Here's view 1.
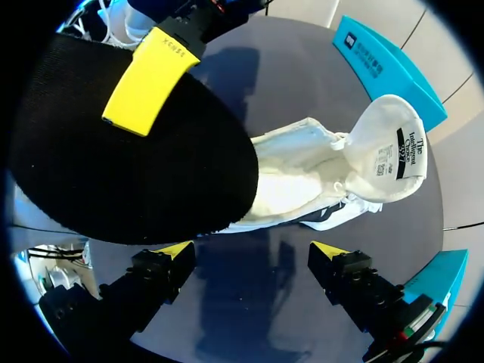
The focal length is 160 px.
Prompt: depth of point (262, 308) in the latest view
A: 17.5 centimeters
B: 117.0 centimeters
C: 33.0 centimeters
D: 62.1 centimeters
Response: A

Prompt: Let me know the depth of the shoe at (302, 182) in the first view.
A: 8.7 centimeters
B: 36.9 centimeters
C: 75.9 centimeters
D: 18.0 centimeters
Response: D

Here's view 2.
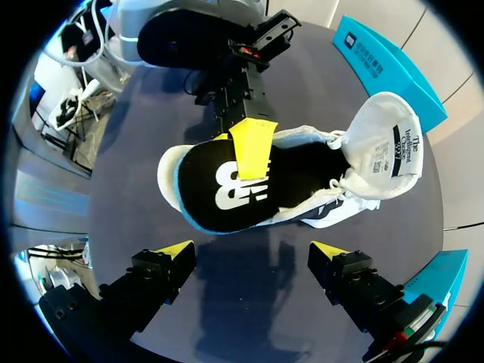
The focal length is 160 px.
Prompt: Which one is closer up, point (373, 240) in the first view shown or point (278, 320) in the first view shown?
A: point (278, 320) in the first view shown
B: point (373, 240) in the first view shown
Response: A

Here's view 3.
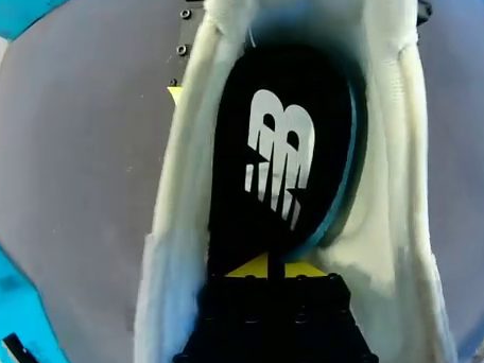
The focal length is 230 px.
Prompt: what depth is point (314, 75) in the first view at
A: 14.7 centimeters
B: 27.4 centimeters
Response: B

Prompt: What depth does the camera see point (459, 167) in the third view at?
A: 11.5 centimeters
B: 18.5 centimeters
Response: A

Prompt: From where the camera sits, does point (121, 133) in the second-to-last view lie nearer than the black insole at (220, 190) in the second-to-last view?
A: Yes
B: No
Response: B

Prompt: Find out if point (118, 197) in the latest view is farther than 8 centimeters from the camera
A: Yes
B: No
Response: A

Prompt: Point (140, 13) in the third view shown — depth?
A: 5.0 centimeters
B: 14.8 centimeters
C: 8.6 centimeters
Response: B

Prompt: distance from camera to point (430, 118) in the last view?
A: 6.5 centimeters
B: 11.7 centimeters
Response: B

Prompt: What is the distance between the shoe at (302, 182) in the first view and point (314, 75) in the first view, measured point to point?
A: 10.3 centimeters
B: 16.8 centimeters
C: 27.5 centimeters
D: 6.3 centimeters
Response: C

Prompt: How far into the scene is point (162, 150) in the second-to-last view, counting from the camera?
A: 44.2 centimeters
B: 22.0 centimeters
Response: B

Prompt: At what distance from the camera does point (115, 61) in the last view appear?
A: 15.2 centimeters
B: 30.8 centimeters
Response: A

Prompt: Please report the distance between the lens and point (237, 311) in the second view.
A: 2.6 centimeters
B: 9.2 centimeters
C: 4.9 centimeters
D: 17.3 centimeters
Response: D

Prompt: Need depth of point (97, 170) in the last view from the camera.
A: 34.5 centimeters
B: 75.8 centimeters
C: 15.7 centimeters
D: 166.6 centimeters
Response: C

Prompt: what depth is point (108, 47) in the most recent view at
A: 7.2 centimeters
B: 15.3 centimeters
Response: B

